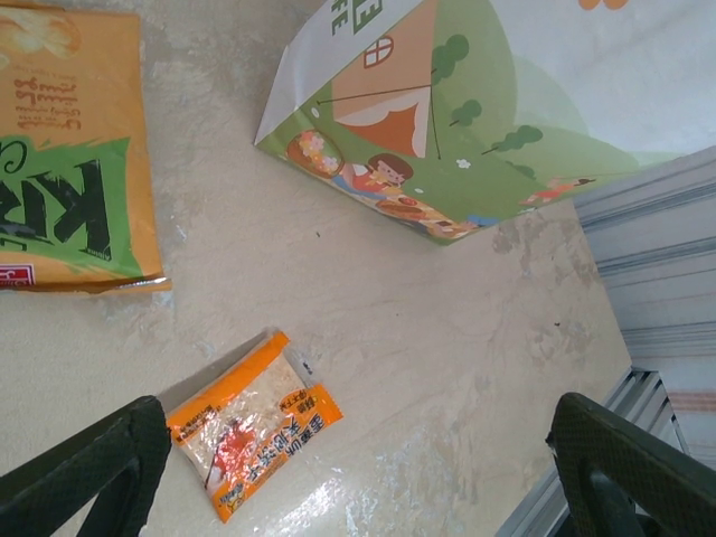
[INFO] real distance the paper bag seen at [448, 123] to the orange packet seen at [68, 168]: 20.7 cm
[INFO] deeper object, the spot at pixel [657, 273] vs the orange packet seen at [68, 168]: the spot at pixel [657, 273]
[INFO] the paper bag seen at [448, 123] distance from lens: 25.1 cm
